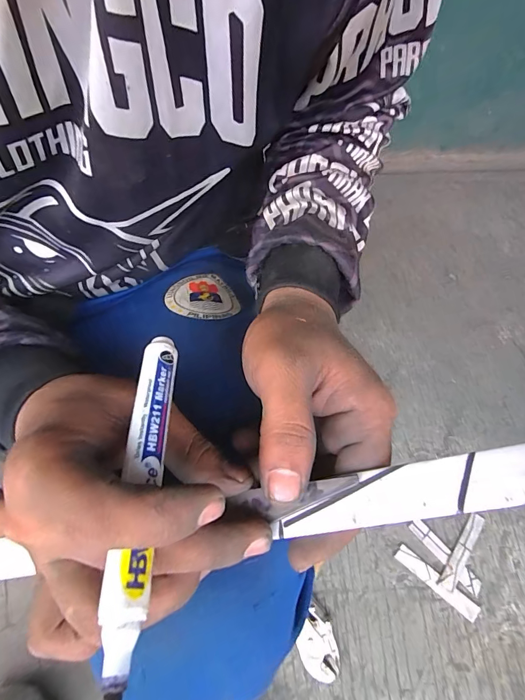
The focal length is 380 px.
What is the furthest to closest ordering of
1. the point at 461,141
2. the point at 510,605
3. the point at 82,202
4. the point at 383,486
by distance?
1. the point at 461,141
2. the point at 510,605
3. the point at 82,202
4. the point at 383,486

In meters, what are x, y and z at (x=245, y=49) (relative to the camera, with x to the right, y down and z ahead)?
(-0.008, -0.135, 0.169)

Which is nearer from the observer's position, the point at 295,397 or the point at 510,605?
the point at 295,397

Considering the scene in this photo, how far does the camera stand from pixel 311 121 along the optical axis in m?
0.264

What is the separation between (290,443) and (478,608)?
0.625 meters

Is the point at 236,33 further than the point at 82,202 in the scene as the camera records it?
No

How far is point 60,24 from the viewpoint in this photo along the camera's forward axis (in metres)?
0.146

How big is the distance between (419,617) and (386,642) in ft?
0.202

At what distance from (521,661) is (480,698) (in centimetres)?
7.8

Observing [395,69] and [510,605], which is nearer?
[395,69]

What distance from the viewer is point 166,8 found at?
15.0cm

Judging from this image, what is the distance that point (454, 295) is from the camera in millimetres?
805

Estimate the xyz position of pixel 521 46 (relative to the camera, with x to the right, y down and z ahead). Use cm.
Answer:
(47.5, -55.6, 68.9)

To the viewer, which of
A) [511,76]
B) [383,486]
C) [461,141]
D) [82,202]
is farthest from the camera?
[461,141]

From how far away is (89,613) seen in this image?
5.16 inches

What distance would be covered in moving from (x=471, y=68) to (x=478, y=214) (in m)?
0.298

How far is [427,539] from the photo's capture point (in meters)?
0.601

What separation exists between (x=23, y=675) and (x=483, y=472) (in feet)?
2.183

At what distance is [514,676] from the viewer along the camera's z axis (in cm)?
52.4

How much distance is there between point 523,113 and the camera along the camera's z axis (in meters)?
0.822

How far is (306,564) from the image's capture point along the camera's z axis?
150 mm

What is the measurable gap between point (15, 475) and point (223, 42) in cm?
19.3

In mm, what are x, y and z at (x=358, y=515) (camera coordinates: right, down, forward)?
(37, 65, 147)
